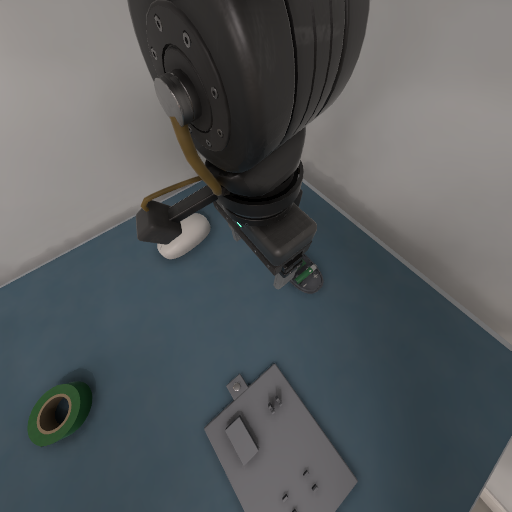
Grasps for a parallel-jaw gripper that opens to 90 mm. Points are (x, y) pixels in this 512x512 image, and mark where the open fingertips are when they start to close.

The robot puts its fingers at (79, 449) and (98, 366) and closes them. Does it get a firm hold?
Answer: No

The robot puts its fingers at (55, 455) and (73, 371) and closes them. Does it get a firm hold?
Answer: Yes

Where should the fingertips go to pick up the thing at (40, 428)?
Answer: [[60, 450], [68, 374]]

